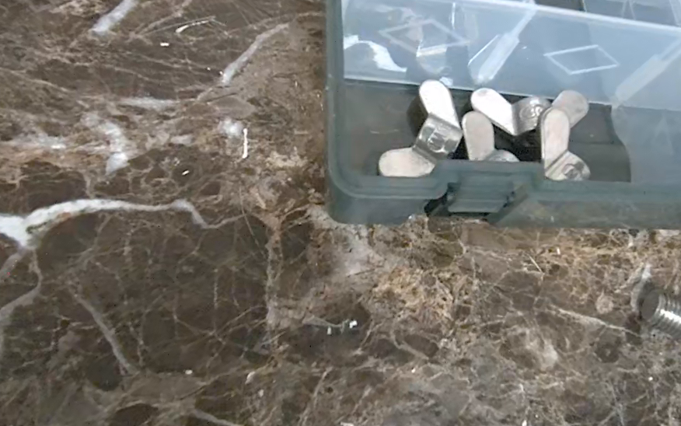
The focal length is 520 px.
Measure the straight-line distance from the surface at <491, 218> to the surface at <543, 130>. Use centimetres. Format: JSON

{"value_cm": 4.1}

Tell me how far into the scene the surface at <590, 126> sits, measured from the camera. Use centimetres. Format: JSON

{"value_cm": 24.4}

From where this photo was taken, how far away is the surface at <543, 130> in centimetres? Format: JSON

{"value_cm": 21.3}

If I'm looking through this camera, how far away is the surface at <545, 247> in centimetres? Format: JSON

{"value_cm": 22.3}

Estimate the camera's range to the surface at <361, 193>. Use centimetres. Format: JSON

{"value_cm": 16.8}

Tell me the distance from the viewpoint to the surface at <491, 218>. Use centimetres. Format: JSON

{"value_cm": 21.6}

